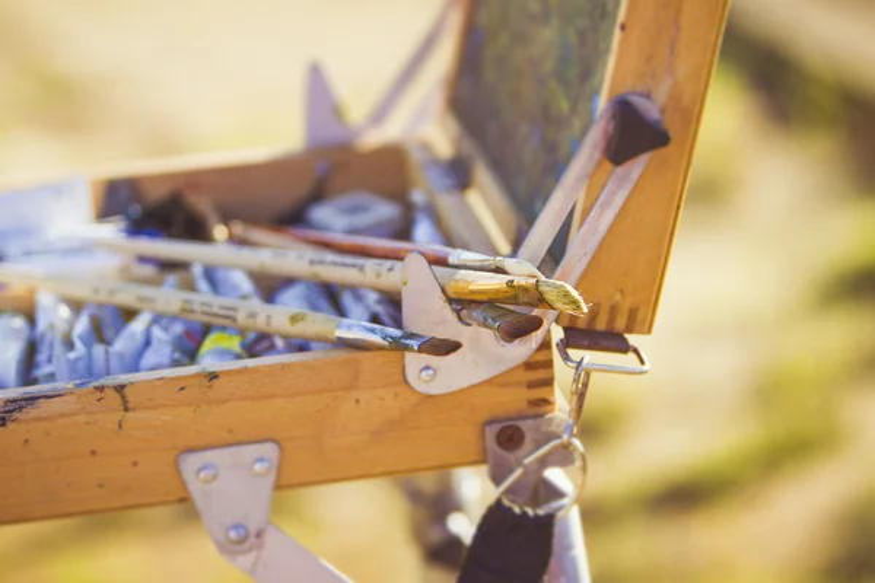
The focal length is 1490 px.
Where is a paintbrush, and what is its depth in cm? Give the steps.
Pixel: (359, 273)
Edge pixels: (96, 242), (582, 299)
Size in the image = √((582 − 96)² + (299 − 242)²) = 489 px
Real size ≈ 24.2 cm
Depth = focal length × real size / size in the image = 1490 × 24.2 / 489 = 73.7 cm
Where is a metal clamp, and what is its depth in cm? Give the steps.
Pixel: (449, 325)
Edge pixels: (401, 293), (499, 373)
Size in the image = √((499 − 401)² + (373 − 293)²) = 127 px
Real size ≈ 5.9 cm
Depth = focal length × real size / size in the image = 1490 × 5.9 / 127 = 69.2 cm
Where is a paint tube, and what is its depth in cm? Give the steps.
Pixel: (358, 214)
Edge pixels: (305, 212), (406, 217)
Size in the image = √((406 − 305)² + (217 − 212)²) = 101 px
Real size ≈ 6.3 cm
Depth = focal length × real size / size in the image = 1490 × 6.3 / 101 = 92.9 cm
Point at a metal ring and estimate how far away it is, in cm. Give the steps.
Pixel: (534, 459)
Edge pixels: (515, 505), (585, 449)
Size in the image = √((585 − 515)² + (505 − 449)²) = 90 px
Real size ≈ 4.4 cm
Depth = focal length × real size / size in the image = 1490 × 4.4 / 90 = 72.8 cm
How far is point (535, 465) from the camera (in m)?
0.735
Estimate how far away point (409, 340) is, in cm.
69.4
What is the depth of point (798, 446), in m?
1.325
